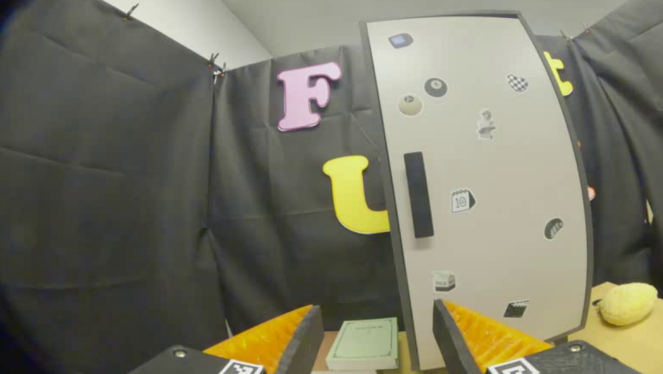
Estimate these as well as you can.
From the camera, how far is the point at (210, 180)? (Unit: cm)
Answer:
113.5
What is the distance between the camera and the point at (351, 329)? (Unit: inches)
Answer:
30.4
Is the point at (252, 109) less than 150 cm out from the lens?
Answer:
Yes.
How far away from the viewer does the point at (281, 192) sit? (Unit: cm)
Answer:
108.2
